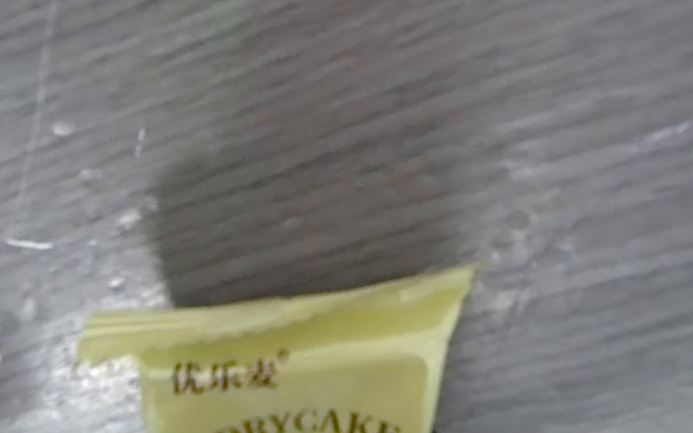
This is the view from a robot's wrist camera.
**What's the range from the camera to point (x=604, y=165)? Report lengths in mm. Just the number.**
80

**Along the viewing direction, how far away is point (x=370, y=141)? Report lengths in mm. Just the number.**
78

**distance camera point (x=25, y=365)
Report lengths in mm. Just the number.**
95

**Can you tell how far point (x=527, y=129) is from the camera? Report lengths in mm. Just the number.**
77

